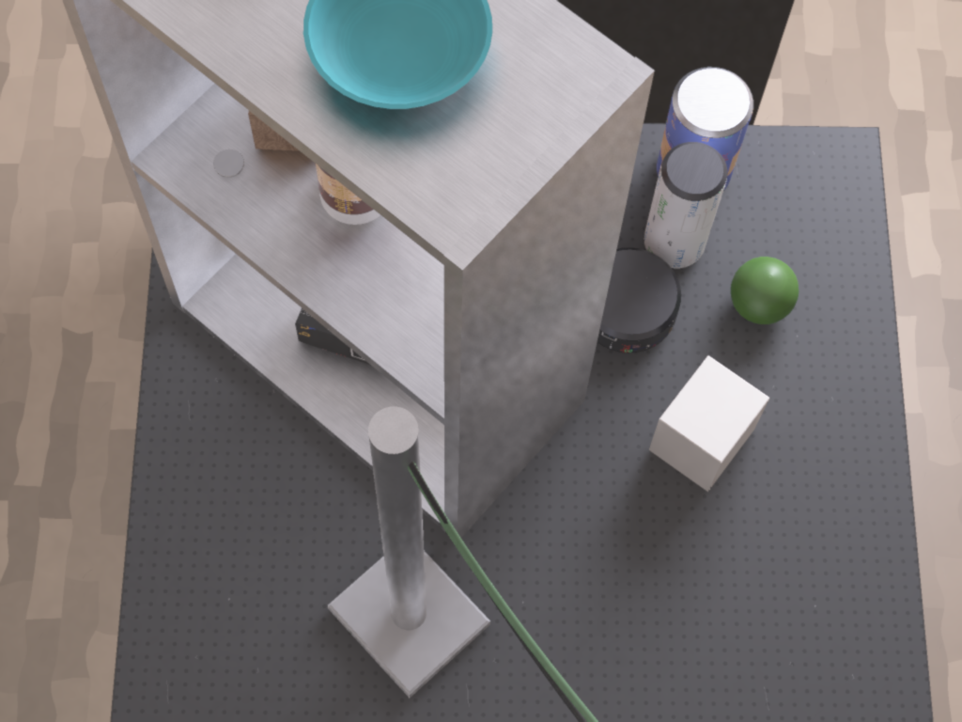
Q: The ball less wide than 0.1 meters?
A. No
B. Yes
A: B.
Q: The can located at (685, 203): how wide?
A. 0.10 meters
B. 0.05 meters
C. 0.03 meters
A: B.
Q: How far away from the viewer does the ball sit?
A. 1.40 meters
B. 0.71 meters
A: A.
